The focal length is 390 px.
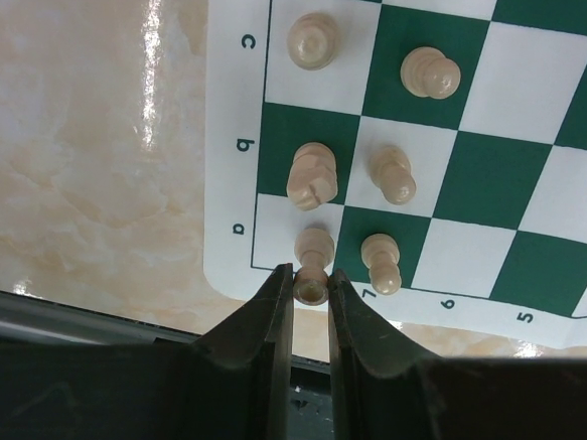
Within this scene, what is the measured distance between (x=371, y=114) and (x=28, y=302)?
19.7 cm

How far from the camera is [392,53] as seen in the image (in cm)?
13.6

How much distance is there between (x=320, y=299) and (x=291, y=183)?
42 millimetres

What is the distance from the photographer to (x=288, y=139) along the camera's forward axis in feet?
0.503

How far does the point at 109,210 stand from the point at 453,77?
14.7cm

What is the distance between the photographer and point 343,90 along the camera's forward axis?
143 millimetres

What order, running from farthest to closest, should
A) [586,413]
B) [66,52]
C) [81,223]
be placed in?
[81,223], [66,52], [586,413]

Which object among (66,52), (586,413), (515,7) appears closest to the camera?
(586,413)

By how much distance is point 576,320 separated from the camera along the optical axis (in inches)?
7.03

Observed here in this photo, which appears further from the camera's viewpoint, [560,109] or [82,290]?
[82,290]

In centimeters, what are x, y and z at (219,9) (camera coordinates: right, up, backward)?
(-2.5, 7.1, -13.5)

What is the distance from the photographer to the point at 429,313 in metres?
0.185

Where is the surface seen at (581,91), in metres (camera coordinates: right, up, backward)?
(0.102, 0.046, -0.136)

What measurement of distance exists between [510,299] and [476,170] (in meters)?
0.068

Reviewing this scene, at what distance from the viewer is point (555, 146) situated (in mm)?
145

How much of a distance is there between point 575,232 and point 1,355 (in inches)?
7.48

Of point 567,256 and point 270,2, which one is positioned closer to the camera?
point 270,2

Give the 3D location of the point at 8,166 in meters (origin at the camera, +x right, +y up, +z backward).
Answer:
(-0.121, 0.023, -0.170)

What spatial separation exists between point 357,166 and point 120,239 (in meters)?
0.112

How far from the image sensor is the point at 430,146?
0.149m

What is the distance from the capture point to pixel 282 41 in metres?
0.138

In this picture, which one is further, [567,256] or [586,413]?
[567,256]

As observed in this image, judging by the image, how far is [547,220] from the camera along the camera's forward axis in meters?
0.158
